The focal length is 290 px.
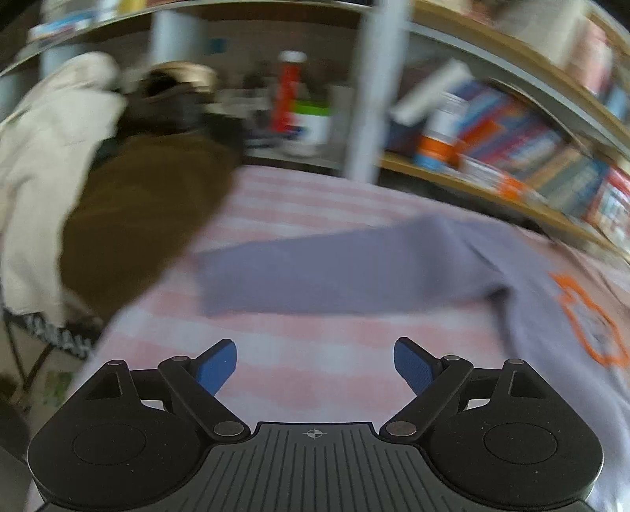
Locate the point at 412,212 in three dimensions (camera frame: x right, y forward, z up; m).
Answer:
(0.137, 0.395, 0.084)

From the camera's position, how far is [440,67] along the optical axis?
347 mm

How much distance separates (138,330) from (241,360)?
7.8 centimetres

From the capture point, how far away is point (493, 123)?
43.2 cm

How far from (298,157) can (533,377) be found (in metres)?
0.493

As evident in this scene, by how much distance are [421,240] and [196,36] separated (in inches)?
25.83

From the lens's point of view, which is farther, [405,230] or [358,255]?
[405,230]

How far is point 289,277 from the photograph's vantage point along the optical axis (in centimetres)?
24.6

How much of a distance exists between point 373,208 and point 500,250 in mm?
191

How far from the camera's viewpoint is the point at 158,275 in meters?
0.212

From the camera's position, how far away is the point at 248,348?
184 mm

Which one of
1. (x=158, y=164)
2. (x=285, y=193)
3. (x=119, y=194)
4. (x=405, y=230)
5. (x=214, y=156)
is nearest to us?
(x=119, y=194)

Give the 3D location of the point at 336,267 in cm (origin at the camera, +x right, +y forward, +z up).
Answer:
(1.8, 26.6, 0.4)

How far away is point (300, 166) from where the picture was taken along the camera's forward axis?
1.623 feet

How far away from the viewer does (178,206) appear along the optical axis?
241 mm

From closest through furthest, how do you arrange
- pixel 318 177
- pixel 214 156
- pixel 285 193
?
pixel 214 156, pixel 285 193, pixel 318 177

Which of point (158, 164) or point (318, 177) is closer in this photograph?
point (158, 164)

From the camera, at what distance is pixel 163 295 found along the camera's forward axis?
0.205m

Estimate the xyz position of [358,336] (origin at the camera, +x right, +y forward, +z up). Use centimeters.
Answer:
(3.0, 20.6, -4.7)

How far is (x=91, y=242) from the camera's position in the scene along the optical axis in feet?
0.621

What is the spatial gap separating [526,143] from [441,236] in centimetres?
37.6

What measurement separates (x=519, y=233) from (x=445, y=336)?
352 millimetres

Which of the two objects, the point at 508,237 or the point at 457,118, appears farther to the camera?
the point at 457,118
